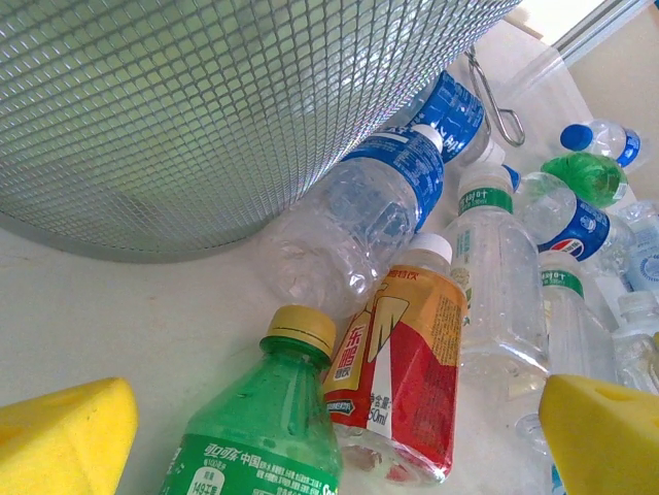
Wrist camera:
Measured from the camera, point 394,306 is 7.5 inches away.
Of point 116,161 and the red-labelled bottle at 395,362, the one sitting further away is the red-labelled bottle at 395,362.
Measured in 3D, the distance from the yellow cap at 301,328 to the red-labelled bottle at 395,362 is 1.7 inches.
The depth of the yellow cap at 301,328 is 6.7 inches.
The photo places point 477,342 at a depth of 8.6 inches.
